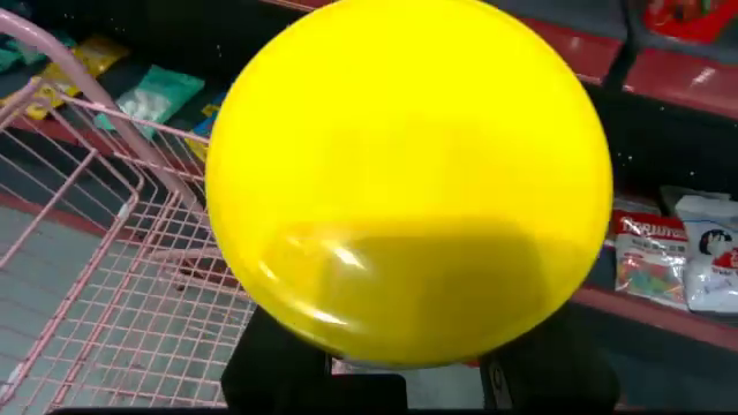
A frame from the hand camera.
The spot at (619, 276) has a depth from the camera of 0.678 m.
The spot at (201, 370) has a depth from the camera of 0.992 m.
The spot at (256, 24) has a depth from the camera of 0.759 m.
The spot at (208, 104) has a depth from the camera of 0.833 m.
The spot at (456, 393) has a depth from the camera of 1.019 m.
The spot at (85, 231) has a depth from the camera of 1.194 m.
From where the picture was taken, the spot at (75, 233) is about 1.246 m away.
